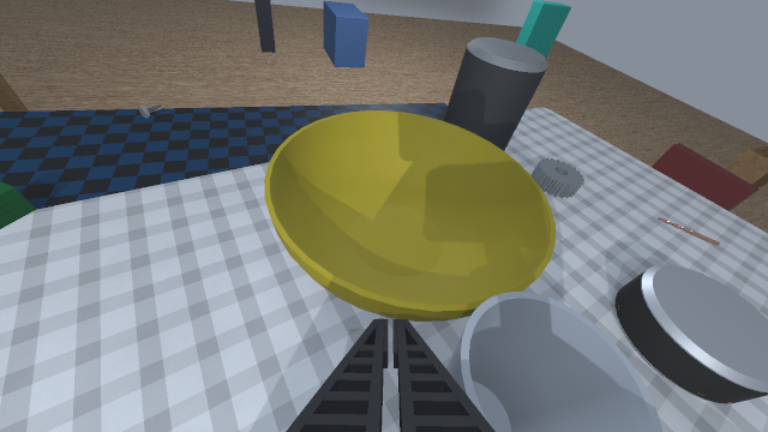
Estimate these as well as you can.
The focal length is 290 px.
How far do I shift left or right to line up with the gear (millimetres)? No need to be exact. Return JSON. Use signs: + is right.
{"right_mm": 173}

gap between jaw tips and the cup (millimetres)? No need to be exact. Return JSON.
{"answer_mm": 77}

Robot, how far are your fingertips from the can near column 696, row 334 (millimetres)? No need to be exact. Return JSON.
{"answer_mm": 194}

